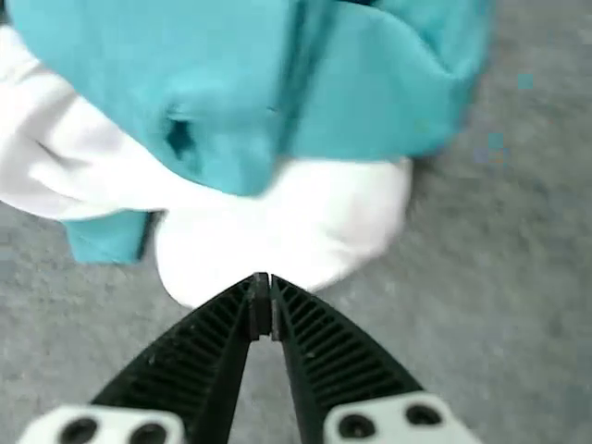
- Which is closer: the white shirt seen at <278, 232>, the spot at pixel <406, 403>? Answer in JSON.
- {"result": "spot at pixel <406, 403>"}
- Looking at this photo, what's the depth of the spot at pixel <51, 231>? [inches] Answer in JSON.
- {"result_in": 8.8}
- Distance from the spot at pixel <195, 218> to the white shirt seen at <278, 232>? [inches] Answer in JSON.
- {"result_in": 1.6}
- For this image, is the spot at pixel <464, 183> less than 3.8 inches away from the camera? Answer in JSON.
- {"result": false}
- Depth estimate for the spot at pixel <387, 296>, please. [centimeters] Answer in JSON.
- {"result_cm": 20.5}
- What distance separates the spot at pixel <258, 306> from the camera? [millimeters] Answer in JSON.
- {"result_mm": 115}
